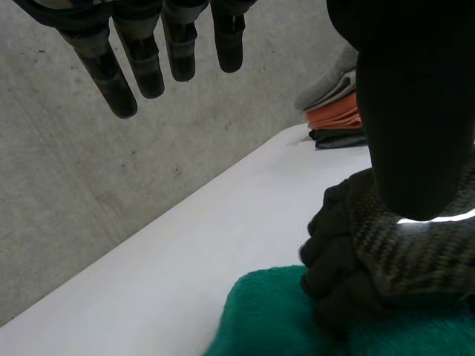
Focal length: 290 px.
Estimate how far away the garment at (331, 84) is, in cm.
62.8
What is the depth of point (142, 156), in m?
0.701
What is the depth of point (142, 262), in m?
0.529
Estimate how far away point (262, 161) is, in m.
0.771
